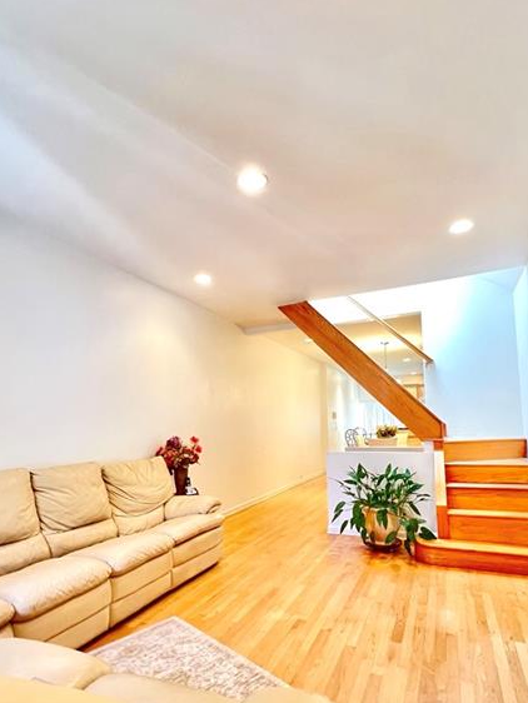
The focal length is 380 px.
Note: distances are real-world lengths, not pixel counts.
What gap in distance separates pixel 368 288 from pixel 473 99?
240cm

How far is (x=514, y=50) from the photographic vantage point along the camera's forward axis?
65.5 inches

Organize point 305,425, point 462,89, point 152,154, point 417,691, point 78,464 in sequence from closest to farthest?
point 417,691
point 462,89
point 152,154
point 78,464
point 305,425

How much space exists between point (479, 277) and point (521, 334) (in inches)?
46.2

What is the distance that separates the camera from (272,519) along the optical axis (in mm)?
4592

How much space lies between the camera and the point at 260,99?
1891 mm

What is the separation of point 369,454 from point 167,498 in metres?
2.06

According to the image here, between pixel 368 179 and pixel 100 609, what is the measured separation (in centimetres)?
300

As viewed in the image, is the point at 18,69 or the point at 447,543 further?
the point at 447,543

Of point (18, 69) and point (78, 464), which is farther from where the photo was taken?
point (78, 464)

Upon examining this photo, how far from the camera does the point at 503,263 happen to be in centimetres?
366

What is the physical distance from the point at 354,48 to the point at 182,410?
3.43 meters

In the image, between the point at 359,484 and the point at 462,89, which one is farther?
the point at 359,484

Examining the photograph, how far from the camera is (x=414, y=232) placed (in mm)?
3068

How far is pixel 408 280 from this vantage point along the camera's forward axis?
4.09 metres

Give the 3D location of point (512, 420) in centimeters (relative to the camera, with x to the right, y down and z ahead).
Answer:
(307, 89, 455)

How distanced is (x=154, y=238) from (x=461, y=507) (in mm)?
3567

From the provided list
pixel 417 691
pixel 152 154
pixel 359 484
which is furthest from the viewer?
pixel 359 484

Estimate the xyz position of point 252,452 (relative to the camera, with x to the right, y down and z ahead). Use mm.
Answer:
(-168, 1530, 5536)

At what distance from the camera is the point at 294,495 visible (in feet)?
19.5

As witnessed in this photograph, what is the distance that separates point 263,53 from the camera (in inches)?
66.2

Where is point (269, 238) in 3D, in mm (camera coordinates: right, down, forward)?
(51, -842, 3083)

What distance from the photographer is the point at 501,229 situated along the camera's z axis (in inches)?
120
